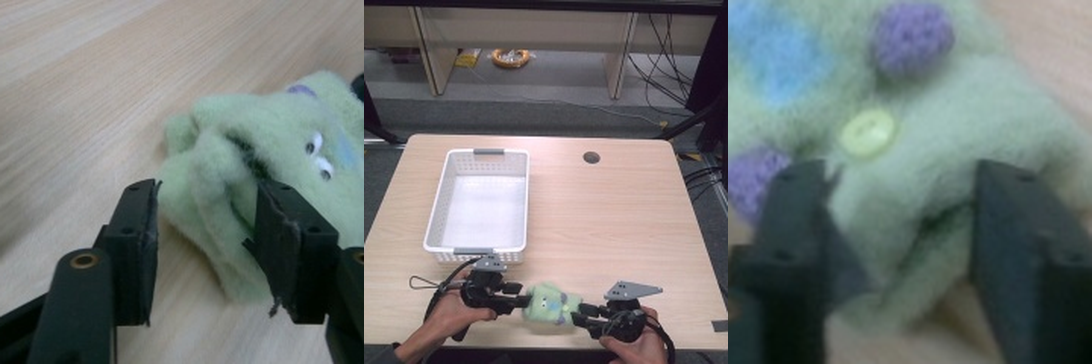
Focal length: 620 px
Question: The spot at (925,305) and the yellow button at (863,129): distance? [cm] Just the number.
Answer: 4.5

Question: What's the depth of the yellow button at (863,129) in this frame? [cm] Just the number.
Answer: 10.1

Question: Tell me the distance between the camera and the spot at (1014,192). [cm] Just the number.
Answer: 8.6

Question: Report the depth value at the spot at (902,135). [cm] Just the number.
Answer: 9.8

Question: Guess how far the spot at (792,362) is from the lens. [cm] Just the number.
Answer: 7.2

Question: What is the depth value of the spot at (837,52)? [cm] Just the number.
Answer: 10.4

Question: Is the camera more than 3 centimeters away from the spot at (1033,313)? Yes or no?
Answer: Yes

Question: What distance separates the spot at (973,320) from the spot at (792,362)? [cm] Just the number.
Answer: 6.7

